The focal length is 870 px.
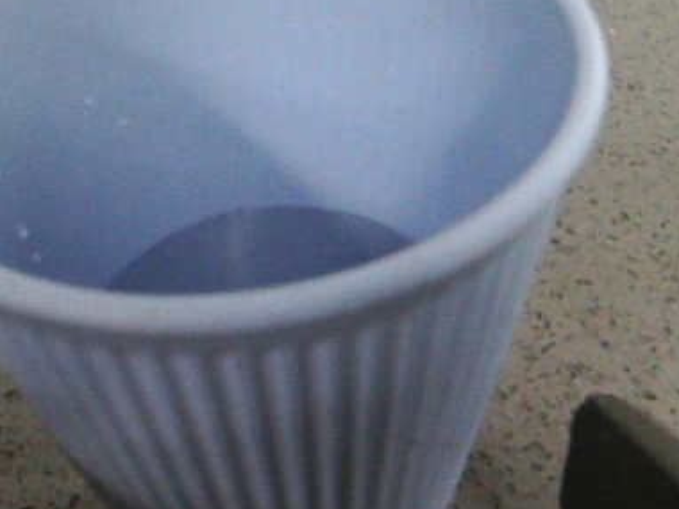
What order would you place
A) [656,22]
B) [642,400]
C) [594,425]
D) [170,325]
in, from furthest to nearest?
[656,22] → [642,400] → [594,425] → [170,325]

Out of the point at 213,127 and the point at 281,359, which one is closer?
the point at 281,359

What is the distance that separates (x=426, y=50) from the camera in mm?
128

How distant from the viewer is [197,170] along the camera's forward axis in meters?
0.151

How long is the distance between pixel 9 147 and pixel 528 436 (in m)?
0.121

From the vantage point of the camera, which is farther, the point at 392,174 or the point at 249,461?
the point at 392,174

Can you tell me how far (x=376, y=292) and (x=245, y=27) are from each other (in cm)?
7.5

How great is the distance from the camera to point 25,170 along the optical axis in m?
0.123

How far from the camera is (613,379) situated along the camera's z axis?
0.196 metres

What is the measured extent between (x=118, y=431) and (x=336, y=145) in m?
0.073

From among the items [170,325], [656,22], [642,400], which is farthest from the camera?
[656,22]

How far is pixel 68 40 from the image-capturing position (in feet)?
0.418

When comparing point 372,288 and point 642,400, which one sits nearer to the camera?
point 372,288

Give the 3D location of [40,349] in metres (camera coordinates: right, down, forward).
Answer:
(-0.027, 0.009, 0.079)

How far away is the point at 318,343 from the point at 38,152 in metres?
0.068

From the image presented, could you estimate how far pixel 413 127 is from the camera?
0.136 meters

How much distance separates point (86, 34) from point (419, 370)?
7.5cm

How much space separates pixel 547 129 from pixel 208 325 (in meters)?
0.048

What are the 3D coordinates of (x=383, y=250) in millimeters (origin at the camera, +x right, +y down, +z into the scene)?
(7, -1, 150)

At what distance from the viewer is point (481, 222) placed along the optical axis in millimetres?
78

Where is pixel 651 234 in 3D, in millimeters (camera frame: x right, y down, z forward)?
(78, -5, 227)

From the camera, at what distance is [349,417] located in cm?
8.9

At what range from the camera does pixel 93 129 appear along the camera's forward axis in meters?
0.135
